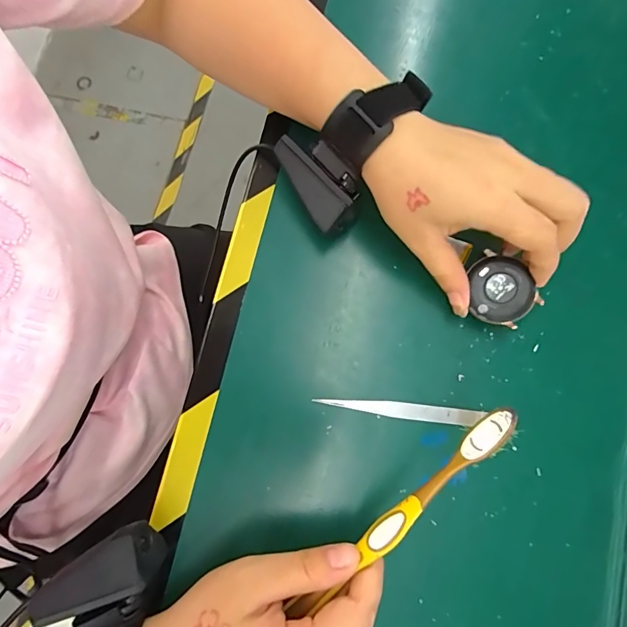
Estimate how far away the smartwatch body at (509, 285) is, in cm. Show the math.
Opposite edges: (505, 256), (505, 327)
Actual span parallel to the image plane ≈ 4.5 cm
Span in pixels = 327 − 256 = 71 px
Focal length ≈ 430 px
Distance = focal length × actual span / span in pixels = 430 × 4.5 / 71 = 27.3 cm
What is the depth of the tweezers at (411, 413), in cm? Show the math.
Opposite edges: (313, 401), (480, 420)
Actual span parallel to the image plane ≈ 10.9 cm
Span in pixels = √((480 − 313)² + (420 − 401)²) = 168 px
Distance = focal length × actual span / span in pixels = 430 × 10.9 / 168 = 27.9 cm
